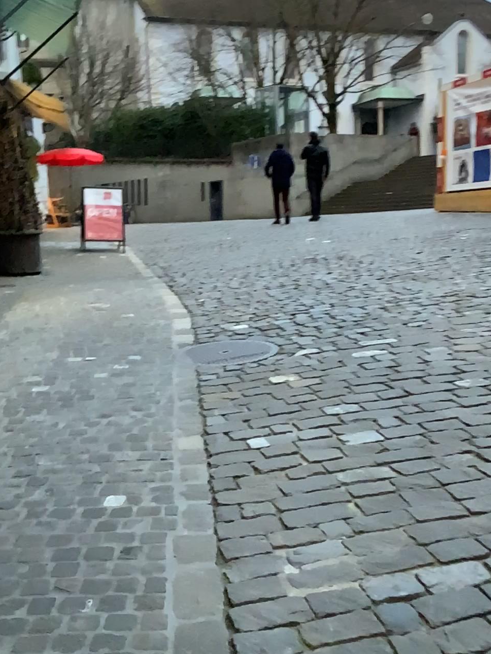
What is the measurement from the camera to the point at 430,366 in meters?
4.81

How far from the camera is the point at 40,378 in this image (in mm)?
4845

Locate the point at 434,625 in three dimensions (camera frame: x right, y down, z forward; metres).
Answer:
(0.51, 0.81, 2.24)

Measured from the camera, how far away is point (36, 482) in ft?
10.9

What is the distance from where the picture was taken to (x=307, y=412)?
4.12 metres

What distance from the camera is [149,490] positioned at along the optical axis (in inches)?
127

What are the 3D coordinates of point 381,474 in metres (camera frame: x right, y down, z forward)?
(0.54, 0.59, 3.29)

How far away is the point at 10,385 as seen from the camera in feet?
15.5

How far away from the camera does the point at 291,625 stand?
7.47 feet

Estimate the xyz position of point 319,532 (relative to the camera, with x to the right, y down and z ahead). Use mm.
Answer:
(251, 703, 2820)

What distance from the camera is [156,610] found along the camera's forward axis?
2378 millimetres

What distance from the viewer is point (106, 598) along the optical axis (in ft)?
8.01
